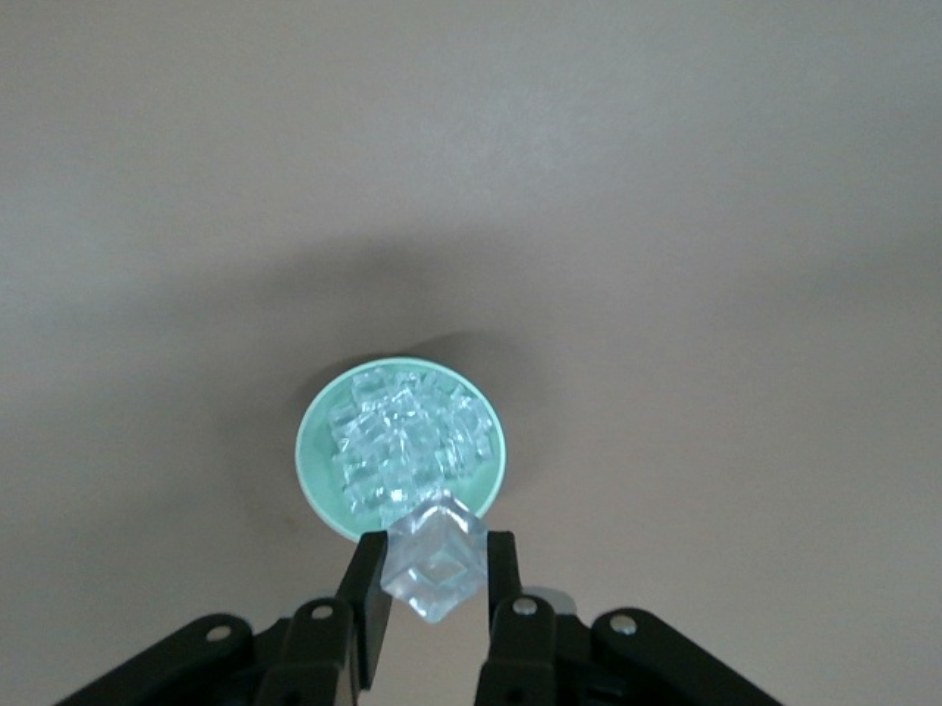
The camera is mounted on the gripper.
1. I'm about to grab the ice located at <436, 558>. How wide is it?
About 3.2 centimetres.
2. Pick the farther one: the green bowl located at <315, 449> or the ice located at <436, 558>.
The green bowl is farther.
